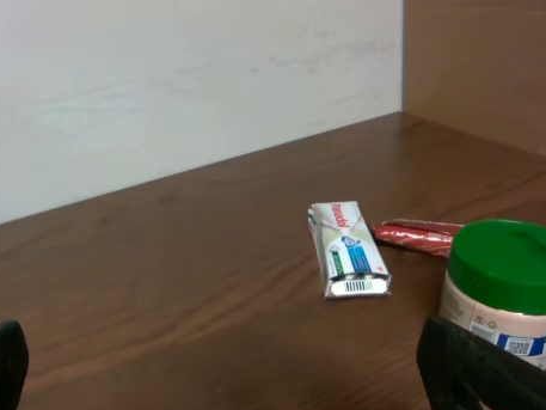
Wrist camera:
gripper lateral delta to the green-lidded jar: right by 170 millimeters
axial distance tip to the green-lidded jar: 116 millimeters
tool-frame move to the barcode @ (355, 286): right by 113 millimeters, down by 116 millimeters, forward by 195 millimeters
